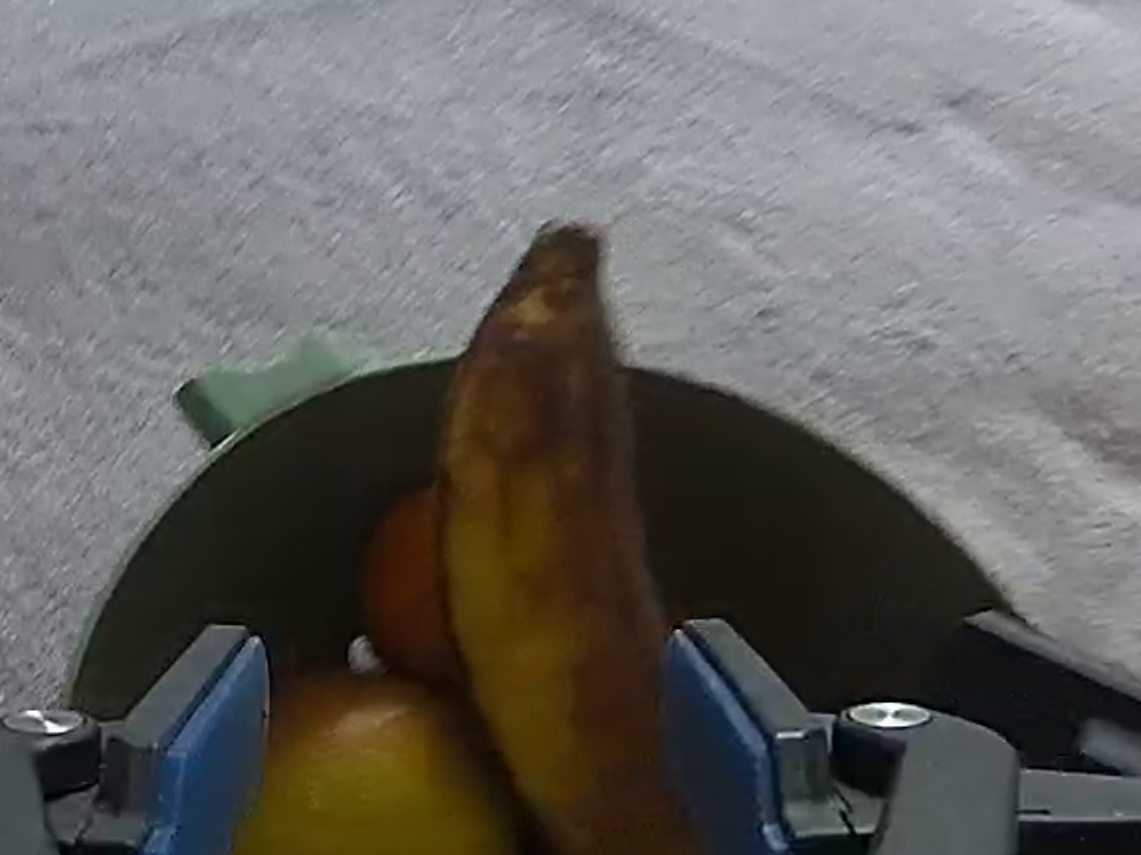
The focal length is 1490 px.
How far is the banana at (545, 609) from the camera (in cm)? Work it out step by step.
Physical span ≈ 3.5 cm
Opposite edges: (448, 631), (655, 586)
Span in the image = √((655 - 448)² + (631 - 586)²) = 212 px
Depth = focal length · physical span / span in the image = 1490 · 3.5 / 212 = 24.6 cm
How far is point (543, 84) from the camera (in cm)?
43.2
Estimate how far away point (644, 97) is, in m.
0.440
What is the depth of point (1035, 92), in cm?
50.2
